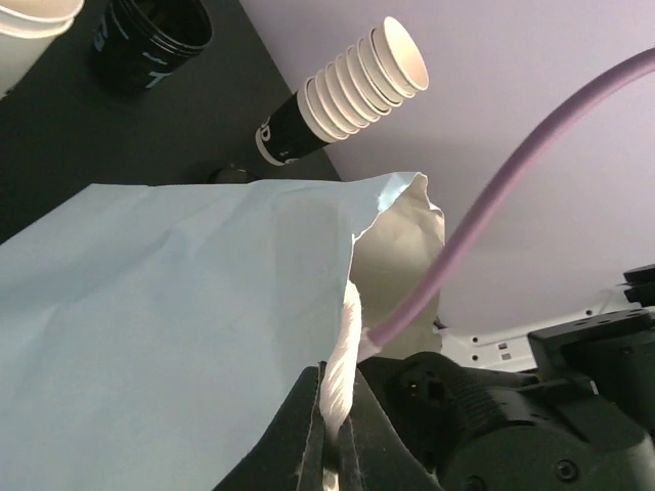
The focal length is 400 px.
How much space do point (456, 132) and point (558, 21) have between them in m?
0.188

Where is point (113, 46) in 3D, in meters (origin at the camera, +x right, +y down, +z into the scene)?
(-0.199, -0.186, 0.365)

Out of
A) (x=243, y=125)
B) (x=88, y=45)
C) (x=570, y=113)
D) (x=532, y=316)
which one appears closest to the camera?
(x=570, y=113)

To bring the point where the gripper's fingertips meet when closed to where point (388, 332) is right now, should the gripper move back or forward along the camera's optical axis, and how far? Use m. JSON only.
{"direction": "forward", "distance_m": 0.048}

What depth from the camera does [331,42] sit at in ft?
2.142

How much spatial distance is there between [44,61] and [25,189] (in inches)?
5.16

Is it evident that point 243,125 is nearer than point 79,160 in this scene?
No

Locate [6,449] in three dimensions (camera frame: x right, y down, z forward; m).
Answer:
(-0.210, 0.131, 0.259)

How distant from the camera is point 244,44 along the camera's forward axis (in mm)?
605

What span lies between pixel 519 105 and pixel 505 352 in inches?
14.68

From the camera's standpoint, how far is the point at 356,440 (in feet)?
0.192

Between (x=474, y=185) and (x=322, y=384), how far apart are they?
2.115 ft

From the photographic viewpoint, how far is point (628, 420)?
13.1cm

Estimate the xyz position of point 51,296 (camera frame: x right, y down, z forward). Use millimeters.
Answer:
(-215, 37, 307)

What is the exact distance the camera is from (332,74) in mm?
461

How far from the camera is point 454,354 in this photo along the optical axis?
1.382 ft

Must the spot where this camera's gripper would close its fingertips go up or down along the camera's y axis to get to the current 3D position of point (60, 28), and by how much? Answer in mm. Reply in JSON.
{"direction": "up", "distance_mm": 178}

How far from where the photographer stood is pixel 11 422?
266 mm

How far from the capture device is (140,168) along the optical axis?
40.2 cm

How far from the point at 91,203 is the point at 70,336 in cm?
11.8

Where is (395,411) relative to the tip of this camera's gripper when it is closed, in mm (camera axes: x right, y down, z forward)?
(33, 49, 105)

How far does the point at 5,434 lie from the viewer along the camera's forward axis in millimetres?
262

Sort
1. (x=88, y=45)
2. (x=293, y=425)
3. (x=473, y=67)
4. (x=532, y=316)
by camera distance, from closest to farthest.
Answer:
(x=293, y=425), (x=88, y=45), (x=473, y=67), (x=532, y=316)

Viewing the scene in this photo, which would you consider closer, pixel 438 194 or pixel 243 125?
pixel 243 125

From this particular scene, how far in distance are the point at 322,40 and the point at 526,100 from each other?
0.333 m

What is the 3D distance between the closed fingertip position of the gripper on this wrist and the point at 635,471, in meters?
0.095
